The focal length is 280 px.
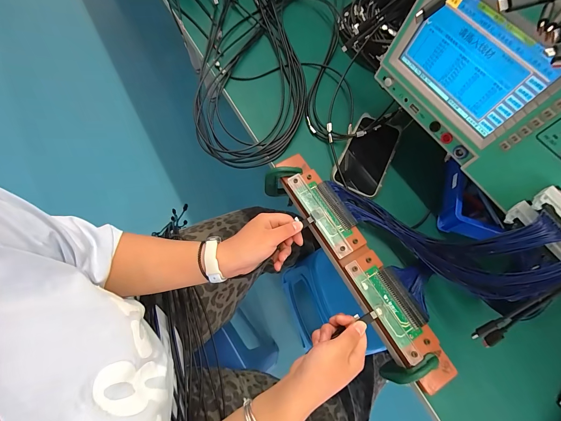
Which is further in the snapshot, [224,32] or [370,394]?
[370,394]

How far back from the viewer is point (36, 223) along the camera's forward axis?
26.5 centimetres

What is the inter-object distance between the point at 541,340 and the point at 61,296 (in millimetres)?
563

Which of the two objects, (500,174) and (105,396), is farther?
(500,174)

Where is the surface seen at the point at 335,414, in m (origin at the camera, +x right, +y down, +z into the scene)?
(0.104, 0.388, 0.526)

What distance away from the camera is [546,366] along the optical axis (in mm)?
355

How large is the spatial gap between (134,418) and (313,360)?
0.600 feet

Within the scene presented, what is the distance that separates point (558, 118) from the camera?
0.27 meters

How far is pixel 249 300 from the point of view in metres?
1.10

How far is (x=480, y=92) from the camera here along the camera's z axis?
31.7cm

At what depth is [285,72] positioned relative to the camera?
1.733 feet

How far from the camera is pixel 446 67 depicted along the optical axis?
1.098 feet

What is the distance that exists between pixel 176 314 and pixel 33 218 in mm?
289

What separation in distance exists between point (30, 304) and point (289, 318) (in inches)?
35.65

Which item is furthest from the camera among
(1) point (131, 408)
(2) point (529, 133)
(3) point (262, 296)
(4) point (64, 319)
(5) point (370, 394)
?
(3) point (262, 296)

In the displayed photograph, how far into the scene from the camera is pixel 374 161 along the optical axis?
1.976ft

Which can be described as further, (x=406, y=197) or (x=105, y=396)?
(x=406, y=197)

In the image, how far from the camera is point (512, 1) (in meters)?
0.19

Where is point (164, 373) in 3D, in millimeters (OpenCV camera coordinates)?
(-136, 191, 325)

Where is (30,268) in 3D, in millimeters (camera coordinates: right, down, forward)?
(-217, 50, 239)

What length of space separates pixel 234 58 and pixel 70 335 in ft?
1.63

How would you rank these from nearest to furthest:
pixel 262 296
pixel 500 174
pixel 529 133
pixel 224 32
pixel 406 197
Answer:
pixel 529 133 < pixel 500 174 < pixel 406 197 < pixel 224 32 < pixel 262 296

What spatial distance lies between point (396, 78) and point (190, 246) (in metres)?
0.37
